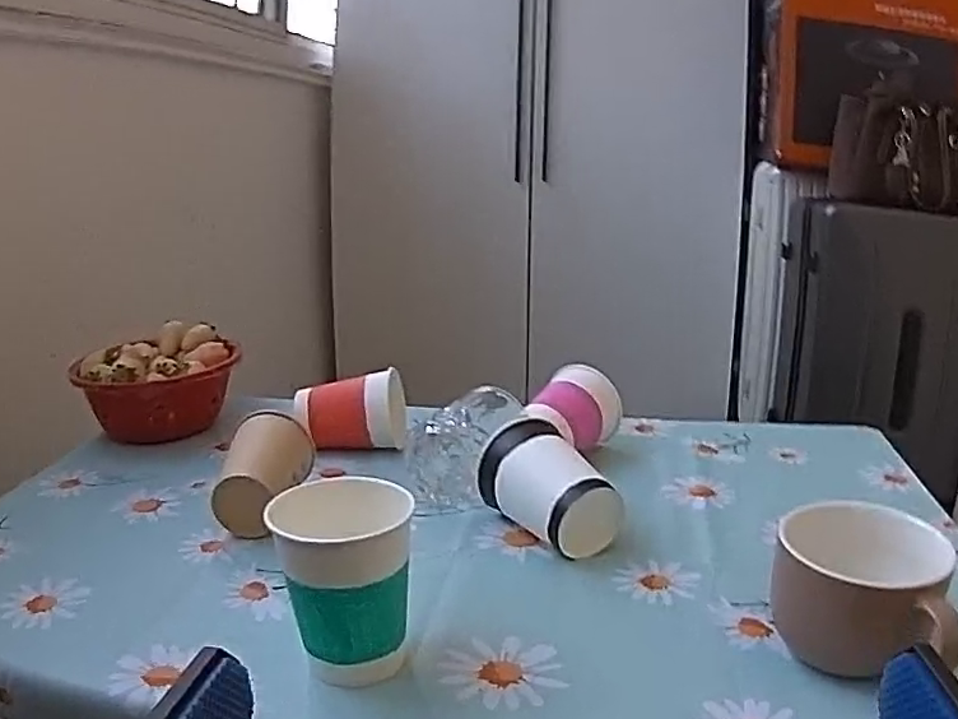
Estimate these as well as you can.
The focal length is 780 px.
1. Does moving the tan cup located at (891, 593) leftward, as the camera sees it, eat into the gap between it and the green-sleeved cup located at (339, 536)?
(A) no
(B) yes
B
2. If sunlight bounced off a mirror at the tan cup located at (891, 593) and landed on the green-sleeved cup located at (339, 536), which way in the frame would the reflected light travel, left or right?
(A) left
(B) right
A
